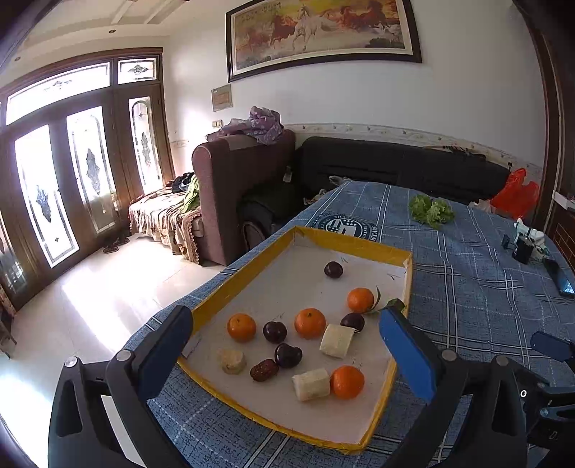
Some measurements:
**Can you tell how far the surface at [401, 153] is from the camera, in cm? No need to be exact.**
135 cm or so.

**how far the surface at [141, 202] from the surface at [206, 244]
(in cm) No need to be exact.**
Around 120 cm.

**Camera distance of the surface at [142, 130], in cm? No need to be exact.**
I'd say 229 cm.

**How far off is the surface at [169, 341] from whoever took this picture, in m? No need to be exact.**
I'd say 0.08 m.

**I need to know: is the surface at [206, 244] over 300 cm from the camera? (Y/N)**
N.

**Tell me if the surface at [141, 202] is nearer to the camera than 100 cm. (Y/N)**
N.

